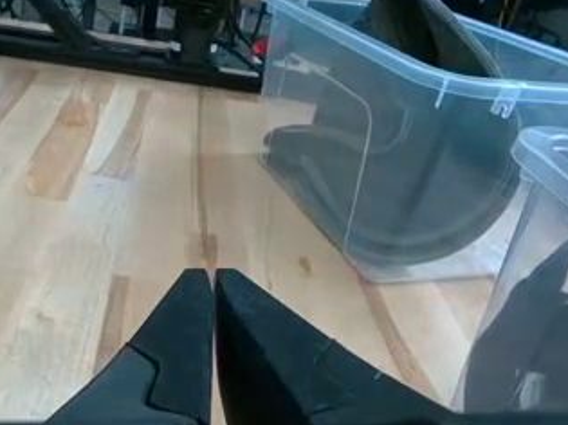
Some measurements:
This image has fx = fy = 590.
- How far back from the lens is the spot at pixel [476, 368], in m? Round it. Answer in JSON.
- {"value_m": 0.31}
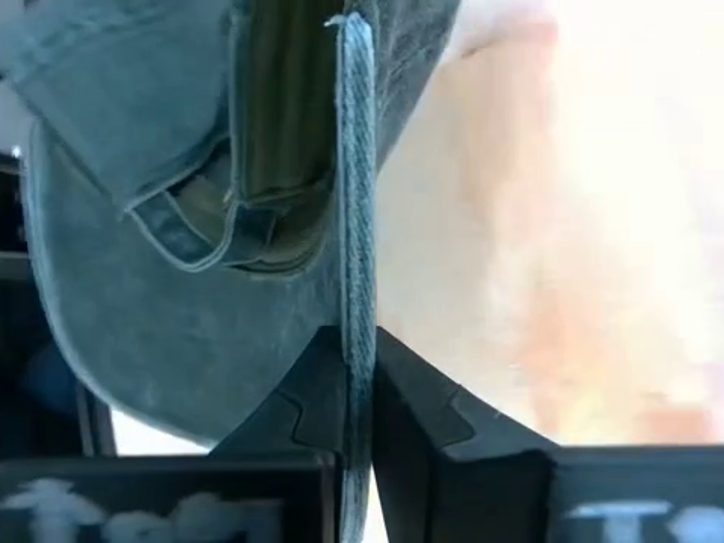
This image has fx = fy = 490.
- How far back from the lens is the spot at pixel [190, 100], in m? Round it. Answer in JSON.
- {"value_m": 0.17}
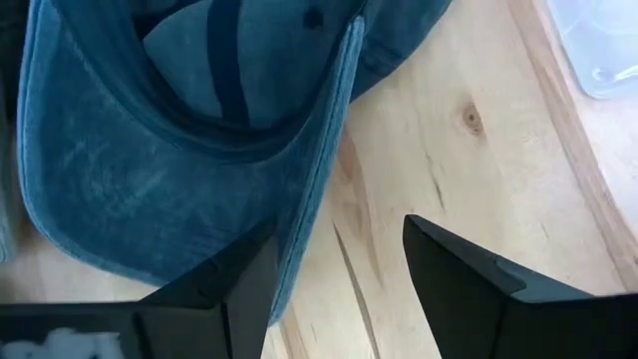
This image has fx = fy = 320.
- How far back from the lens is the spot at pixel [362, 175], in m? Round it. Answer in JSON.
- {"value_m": 0.17}
